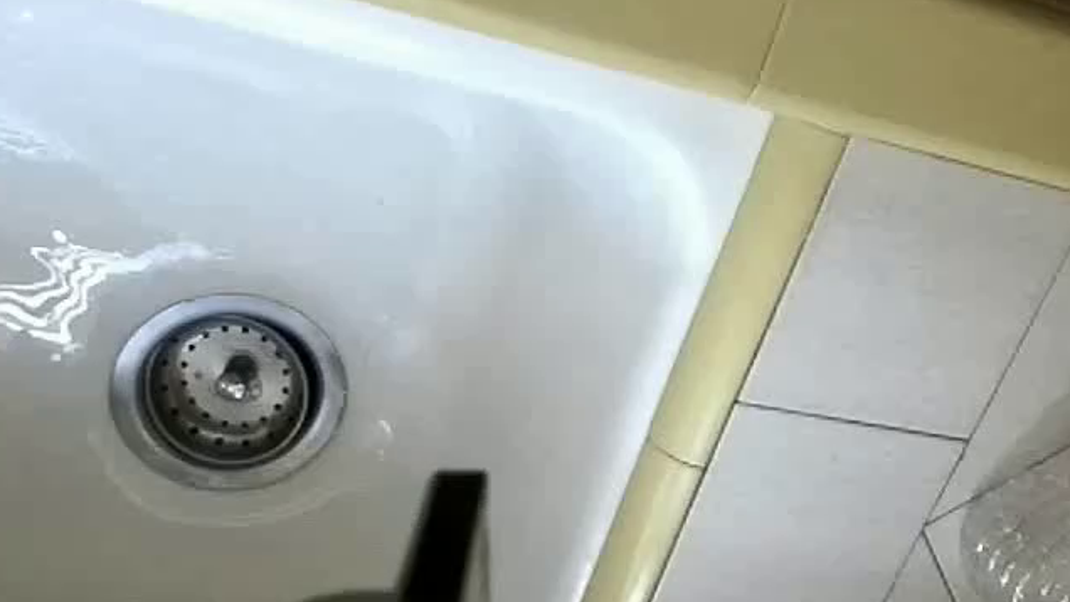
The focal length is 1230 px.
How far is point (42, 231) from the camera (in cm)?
54.6
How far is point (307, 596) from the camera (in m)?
0.684
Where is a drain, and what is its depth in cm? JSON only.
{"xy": [224, 382], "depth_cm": 61.3}
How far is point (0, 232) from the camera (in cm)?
54.3
